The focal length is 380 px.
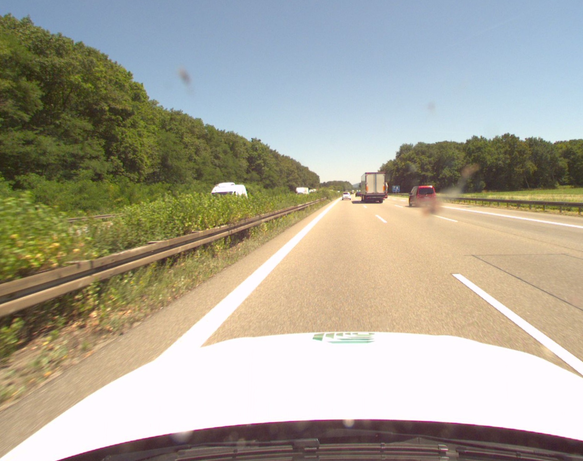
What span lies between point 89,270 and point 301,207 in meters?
22.5

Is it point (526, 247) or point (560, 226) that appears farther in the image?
point (560, 226)

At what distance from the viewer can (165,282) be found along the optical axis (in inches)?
253

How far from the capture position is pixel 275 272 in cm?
746

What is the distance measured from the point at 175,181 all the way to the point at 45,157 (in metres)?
36.4

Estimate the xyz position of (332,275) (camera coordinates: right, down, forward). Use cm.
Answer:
(77, 78, 693)

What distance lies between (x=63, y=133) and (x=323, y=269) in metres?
49.1

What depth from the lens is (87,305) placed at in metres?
4.93

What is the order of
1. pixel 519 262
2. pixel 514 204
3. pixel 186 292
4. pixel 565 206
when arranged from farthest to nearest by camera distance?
pixel 514 204
pixel 565 206
pixel 519 262
pixel 186 292

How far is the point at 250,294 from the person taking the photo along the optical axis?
6001 millimetres

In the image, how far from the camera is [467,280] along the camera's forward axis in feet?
20.2

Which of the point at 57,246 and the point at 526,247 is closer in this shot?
the point at 57,246

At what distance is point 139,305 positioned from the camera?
18.4ft

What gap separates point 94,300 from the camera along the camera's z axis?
16.7 feet

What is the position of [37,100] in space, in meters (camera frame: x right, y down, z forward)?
(-25.22, -13.08, 40.68)

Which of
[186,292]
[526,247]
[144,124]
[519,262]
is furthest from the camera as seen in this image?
[144,124]

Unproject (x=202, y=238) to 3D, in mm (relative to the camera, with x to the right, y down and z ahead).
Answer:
(-1885, 133, 8706)

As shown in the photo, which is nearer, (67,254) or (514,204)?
(67,254)

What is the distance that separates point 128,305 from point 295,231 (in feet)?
33.2

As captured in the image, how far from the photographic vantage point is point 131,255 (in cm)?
597

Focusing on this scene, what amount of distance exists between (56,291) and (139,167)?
53982 mm

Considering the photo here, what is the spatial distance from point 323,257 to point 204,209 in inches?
134

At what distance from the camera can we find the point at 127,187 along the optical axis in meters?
48.2
